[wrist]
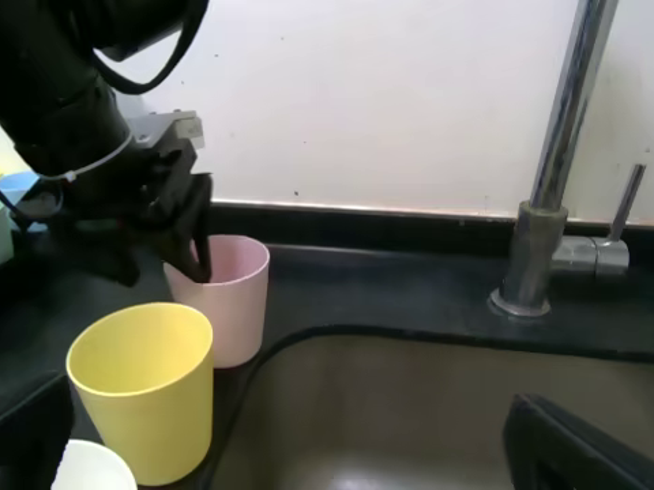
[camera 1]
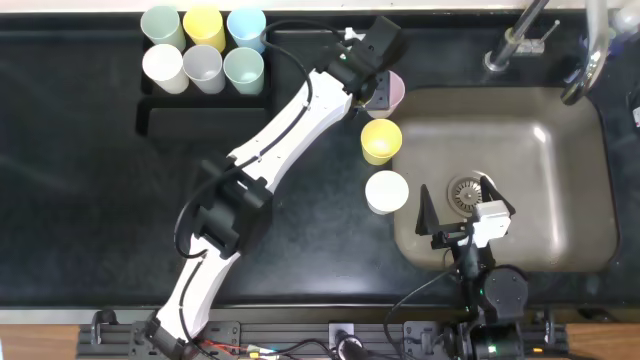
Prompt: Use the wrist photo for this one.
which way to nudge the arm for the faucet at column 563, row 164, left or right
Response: right

